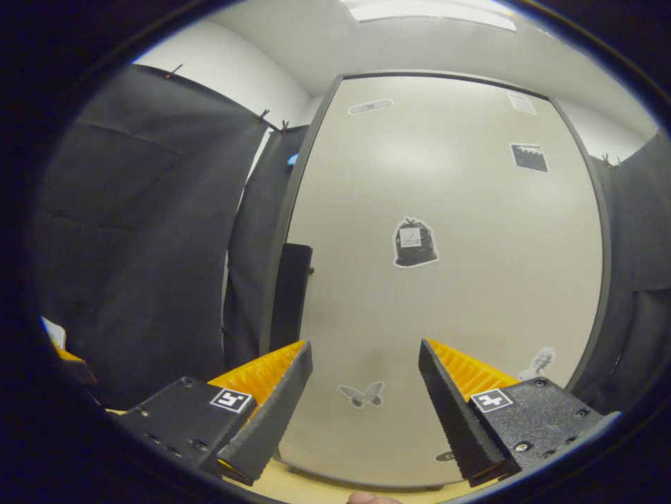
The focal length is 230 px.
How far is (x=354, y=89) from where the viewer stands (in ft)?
0.93

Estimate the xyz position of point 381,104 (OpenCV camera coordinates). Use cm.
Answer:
(5.7, -23.9, 25.2)

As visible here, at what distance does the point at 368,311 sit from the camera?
8.17 inches

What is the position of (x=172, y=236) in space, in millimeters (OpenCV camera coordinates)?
(-670, -77, 742)

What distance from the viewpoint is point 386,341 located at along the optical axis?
0.643ft

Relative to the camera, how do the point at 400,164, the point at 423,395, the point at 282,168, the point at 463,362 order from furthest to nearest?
1. the point at 282,168
2. the point at 400,164
3. the point at 423,395
4. the point at 463,362

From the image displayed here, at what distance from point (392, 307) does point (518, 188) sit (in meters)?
0.19

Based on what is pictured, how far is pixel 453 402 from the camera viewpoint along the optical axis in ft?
0.22

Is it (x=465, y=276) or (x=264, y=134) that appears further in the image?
(x=264, y=134)

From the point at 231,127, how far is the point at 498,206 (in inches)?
50.50

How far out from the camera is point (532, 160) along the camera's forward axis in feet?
0.53

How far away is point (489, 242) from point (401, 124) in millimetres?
192

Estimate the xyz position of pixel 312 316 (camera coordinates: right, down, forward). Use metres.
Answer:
(-0.026, 0.077, 0.228)

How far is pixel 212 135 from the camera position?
86.5cm

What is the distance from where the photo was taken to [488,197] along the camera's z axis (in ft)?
0.59

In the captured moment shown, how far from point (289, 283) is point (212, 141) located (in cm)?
108.8

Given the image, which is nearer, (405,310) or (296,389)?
(296,389)

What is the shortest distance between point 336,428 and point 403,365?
139 mm

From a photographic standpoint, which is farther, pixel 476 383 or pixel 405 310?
pixel 405 310

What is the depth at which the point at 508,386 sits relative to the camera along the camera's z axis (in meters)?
0.06

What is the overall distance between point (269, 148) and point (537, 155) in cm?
131.5

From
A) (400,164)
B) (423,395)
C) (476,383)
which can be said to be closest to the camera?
(476,383)

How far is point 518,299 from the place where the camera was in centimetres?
15.3
